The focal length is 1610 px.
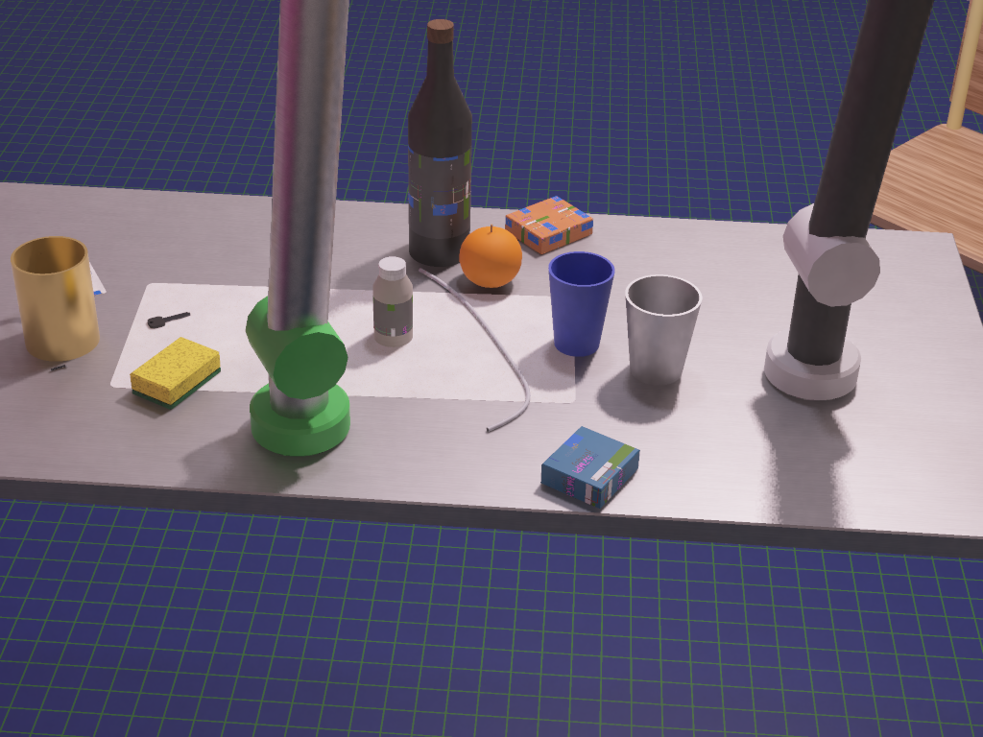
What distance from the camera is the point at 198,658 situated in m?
2.580

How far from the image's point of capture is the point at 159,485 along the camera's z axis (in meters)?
1.625

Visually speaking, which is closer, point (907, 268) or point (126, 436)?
point (126, 436)

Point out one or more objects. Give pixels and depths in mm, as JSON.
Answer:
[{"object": "key", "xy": [162, 320], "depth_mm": 1859}, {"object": "bottle", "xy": [393, 304], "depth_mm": 1799}]

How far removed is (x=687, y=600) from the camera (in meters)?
2.716

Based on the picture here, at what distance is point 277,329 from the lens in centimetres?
160.5

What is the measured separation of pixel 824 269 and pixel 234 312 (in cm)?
68.1

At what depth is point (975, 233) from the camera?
9.271ft

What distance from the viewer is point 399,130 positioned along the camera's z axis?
409.3 cm

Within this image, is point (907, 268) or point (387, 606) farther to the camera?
point (387, 606)

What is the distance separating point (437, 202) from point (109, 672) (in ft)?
3.517

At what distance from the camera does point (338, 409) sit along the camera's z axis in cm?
167.7

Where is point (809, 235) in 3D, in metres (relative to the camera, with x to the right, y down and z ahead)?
(0.335, -0.140, 1.692)

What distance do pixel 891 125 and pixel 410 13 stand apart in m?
3.260

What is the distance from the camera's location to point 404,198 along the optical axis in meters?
3.812

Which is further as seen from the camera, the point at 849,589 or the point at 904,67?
the point at 849,589

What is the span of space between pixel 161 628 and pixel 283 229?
1271 mm

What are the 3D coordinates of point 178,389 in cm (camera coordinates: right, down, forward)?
(-33.6, 2.2, 172.4)
